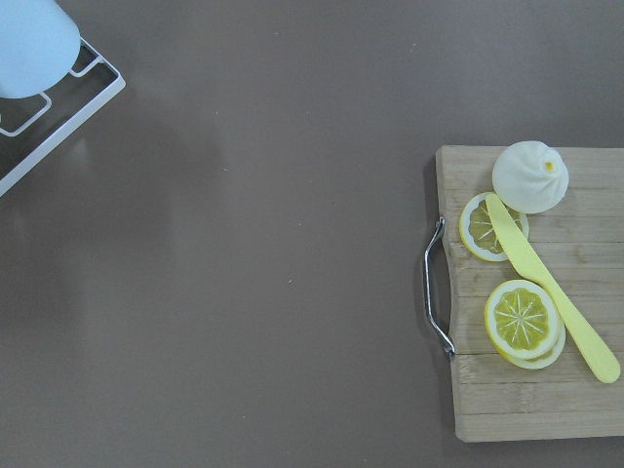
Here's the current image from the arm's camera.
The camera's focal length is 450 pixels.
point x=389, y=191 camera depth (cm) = 38.4
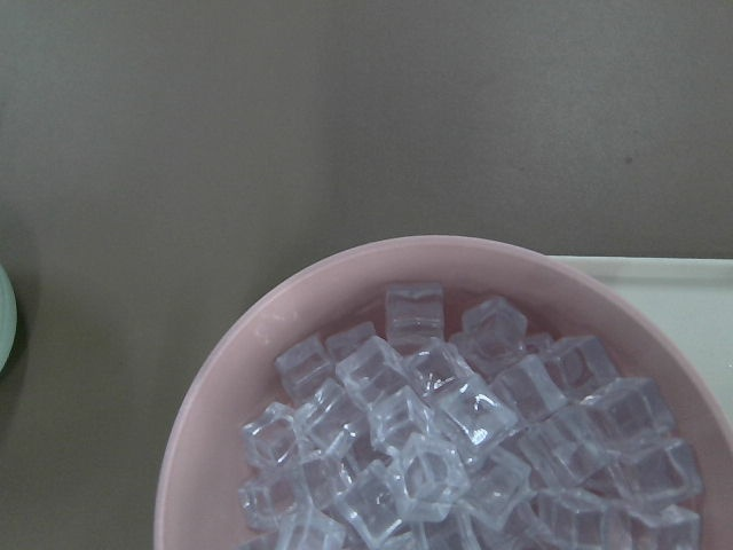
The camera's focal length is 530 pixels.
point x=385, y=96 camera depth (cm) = 32.1
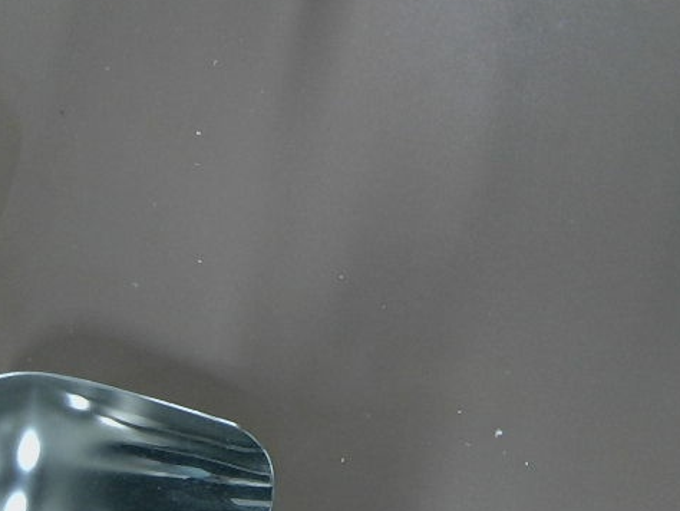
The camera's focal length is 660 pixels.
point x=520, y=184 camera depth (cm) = 30.4
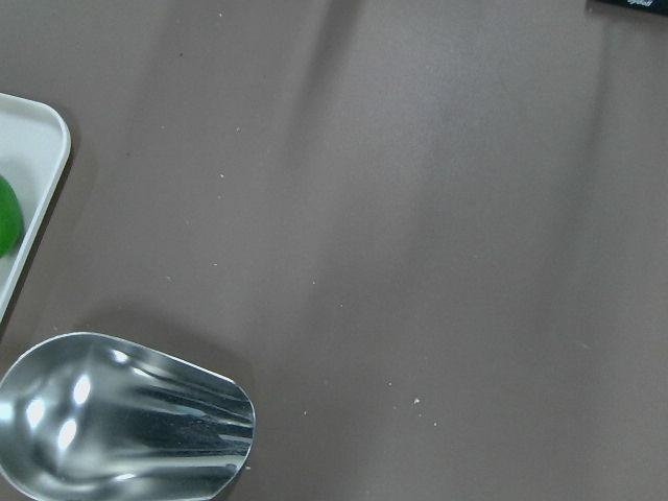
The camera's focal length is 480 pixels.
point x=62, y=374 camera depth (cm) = 30.1
